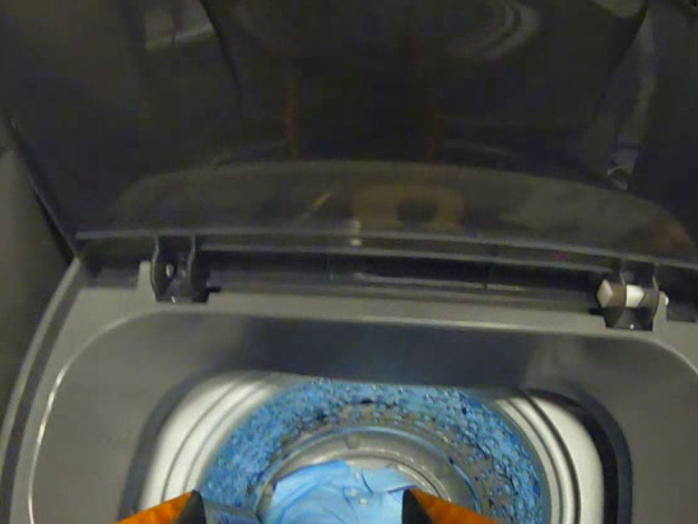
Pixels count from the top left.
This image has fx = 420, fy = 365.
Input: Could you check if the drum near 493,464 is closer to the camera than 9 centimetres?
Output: no
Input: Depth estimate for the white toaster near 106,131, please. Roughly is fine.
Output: not found
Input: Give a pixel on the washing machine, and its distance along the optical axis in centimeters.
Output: 47,390, 16 centimetres
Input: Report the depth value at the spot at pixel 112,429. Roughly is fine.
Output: 18 centimetres
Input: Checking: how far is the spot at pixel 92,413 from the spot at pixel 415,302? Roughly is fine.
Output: 18 centimetres
